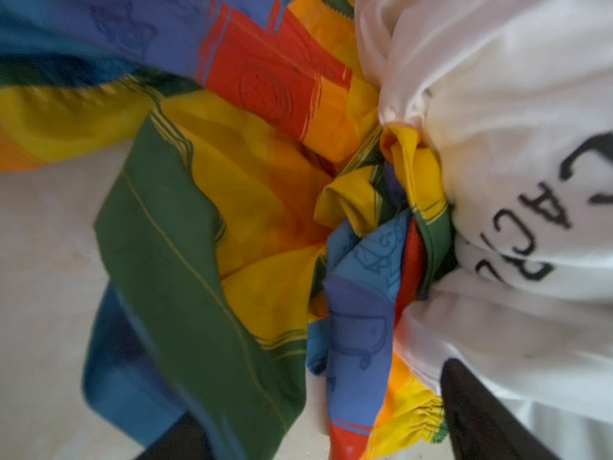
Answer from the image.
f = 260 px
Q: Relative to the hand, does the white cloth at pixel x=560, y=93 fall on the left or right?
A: right
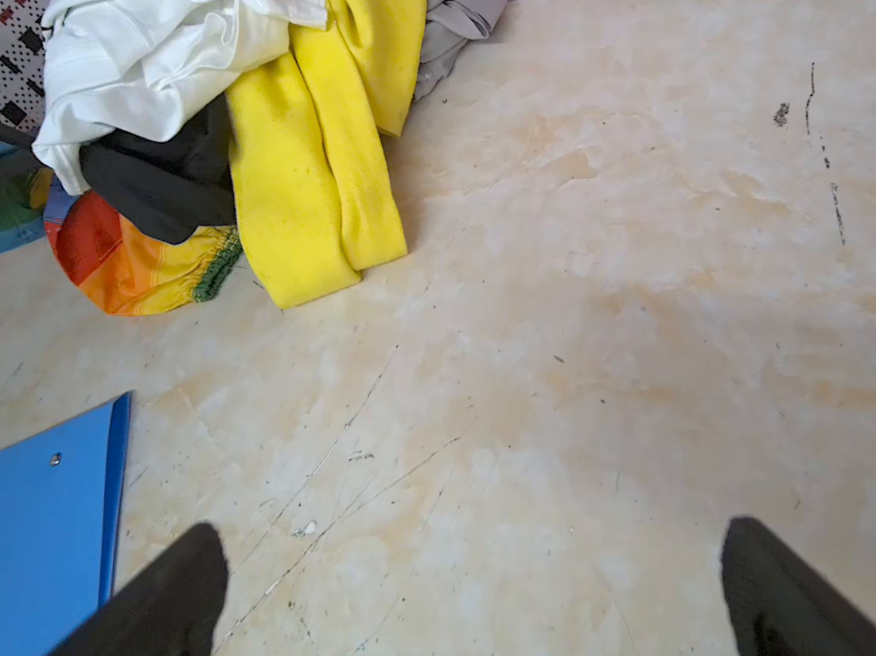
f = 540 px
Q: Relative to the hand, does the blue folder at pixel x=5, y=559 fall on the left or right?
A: left
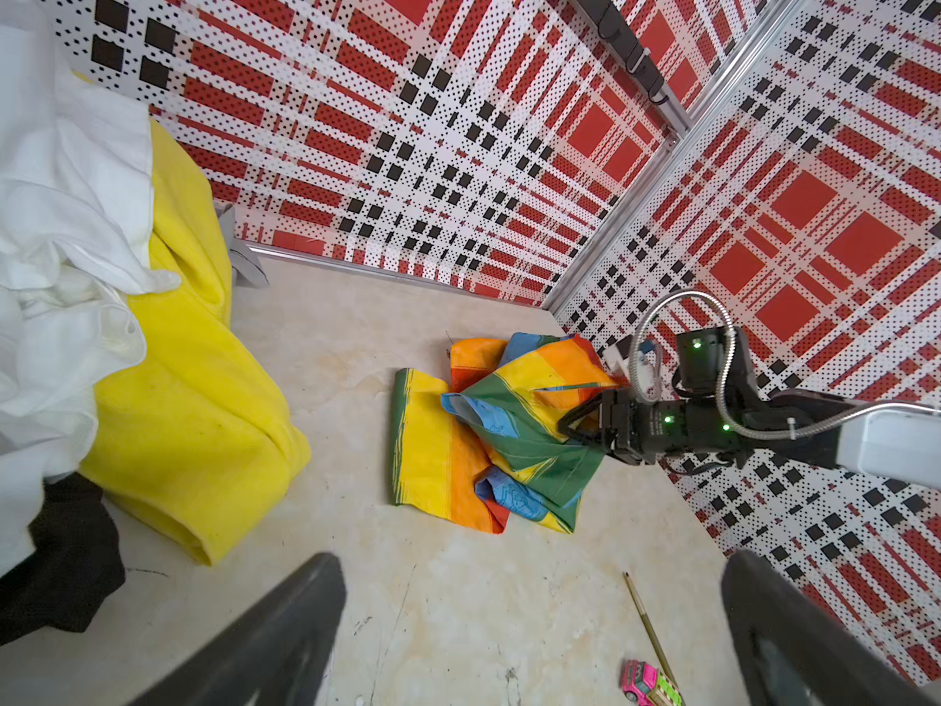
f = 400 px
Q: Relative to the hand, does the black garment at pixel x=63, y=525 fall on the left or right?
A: left
